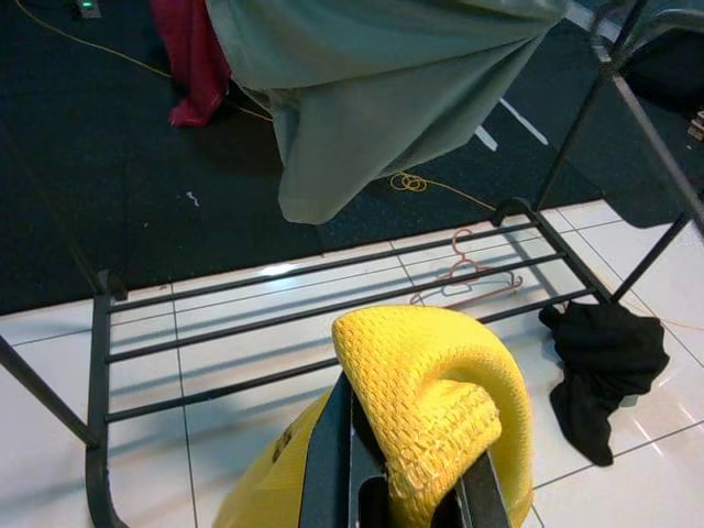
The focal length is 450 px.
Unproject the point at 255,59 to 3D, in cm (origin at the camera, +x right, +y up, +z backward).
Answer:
(-7.5, 15.1, -32.9)

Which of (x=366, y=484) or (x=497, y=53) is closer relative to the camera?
(x=366, y=484)

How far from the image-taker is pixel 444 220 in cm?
121.9

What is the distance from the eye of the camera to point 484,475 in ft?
0.229

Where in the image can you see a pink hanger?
(463, 263)

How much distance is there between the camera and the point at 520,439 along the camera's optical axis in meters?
0.096

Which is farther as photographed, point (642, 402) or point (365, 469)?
point (642, 402)

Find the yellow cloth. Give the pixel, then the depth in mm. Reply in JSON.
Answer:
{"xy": [429, 375], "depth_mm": 78}

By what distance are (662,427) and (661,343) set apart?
17.2cm

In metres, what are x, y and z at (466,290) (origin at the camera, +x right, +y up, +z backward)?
(0.268, -0.065, -1.083)

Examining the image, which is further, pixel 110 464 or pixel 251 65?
pixel 110 464

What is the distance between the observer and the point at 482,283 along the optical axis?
1106 mm

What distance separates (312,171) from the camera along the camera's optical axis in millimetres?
388

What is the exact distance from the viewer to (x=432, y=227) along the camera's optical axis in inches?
47.19

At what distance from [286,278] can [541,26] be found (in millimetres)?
856

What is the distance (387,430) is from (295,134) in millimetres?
348

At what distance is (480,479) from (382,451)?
0.016m

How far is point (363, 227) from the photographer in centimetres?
117.4

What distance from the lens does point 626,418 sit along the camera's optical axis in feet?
2.992
